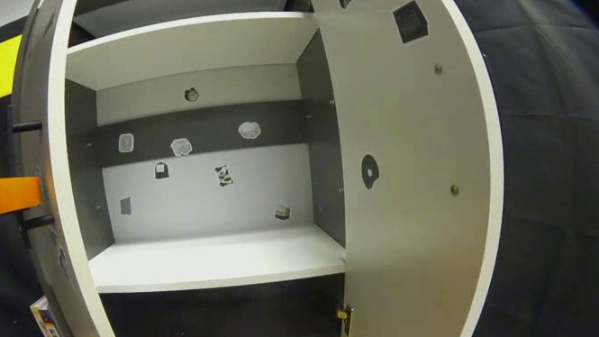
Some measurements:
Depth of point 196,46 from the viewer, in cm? Depth: 50.4 centimeters.
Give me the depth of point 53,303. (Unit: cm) It's roughly 28.1 centimeters from the lens.
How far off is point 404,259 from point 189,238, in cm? About 50.9 centimeters.
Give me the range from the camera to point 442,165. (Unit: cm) 20.0 centimeters or so.
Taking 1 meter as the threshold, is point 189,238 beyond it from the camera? No.
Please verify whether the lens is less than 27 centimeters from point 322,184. No.
